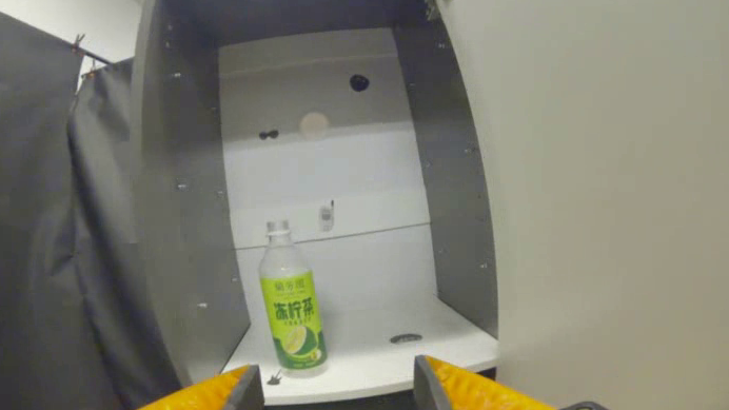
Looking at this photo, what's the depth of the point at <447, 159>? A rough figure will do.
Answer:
51 centimetres
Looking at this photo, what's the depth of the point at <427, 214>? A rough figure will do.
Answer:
65 centimetres
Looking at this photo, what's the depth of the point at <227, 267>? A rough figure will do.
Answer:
52 centimetres
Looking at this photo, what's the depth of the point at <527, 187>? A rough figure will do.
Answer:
30 centimetres
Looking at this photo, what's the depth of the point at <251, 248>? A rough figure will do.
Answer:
60 centimetres
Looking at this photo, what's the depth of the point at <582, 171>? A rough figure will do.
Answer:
22 centimetres
